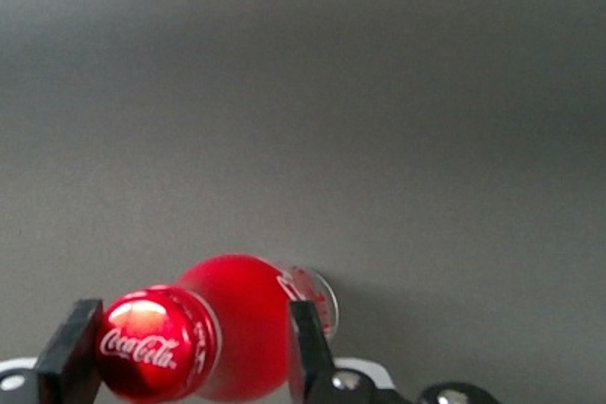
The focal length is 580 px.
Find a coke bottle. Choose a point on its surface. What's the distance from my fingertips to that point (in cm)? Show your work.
Where the fingertips would meet: pixel (187, 328), depth ≈ 15.5 cm
Coke bottle: pixel (205, 335), depth ≈ 14.1 cm
Ahead = object depth − fingertip depth = 14.1 − 15.5 = -1.4 cm
Right of the fingertips ≈ 0.5 cm
Down from the fingertips ≈ -0.3 cm
Straight-line distance = √(ahead² + right² + down²) = √((-1.4)² + 0.5² + (-0.3)²) = 1.5 cm
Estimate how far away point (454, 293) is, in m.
0.286
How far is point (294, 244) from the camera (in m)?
0.313
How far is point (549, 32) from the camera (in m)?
0.305
